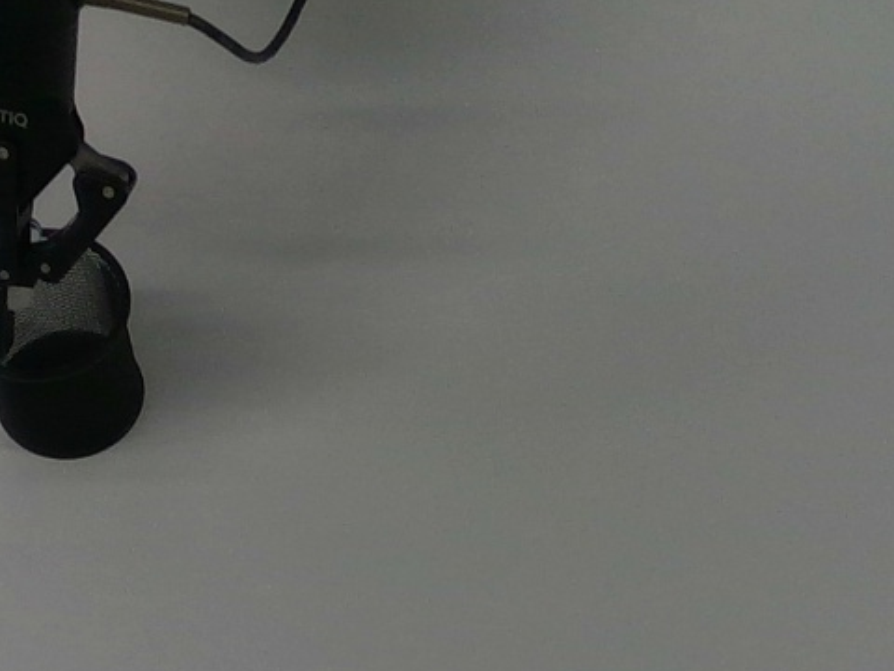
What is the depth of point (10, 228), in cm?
72.0
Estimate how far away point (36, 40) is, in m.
0.669
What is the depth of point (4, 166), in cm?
70.4
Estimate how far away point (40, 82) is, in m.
0.679
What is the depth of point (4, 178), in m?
0.707
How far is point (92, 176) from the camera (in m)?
0.720
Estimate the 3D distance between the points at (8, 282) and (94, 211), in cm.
5.4
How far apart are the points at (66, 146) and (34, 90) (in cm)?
3.3
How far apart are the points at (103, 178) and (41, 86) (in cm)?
4.9
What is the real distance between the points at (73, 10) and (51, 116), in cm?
4.5
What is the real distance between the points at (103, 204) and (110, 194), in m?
0.007
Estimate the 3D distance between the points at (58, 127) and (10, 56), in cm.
4.4
